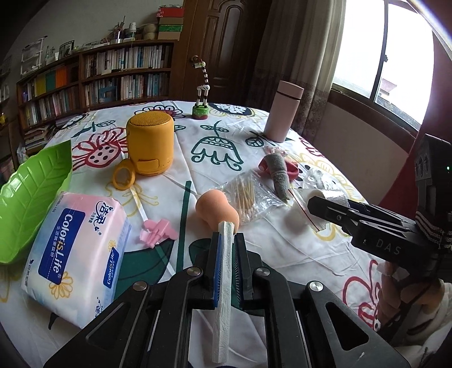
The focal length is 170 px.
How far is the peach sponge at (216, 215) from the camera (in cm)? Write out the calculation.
Actual span ≈ 3.4 cm
Endpoints: (206, 223), (231, 205)
Span in pixels = √((231 − 206)² + (223 − 205)²) = 31 px
Distance from the camera = focal length × actual span / span in pixels = 170 × 3.4 / 31 = 18.6 cm
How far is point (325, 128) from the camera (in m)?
1.136
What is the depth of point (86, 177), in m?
0.211
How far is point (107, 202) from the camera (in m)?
0.136
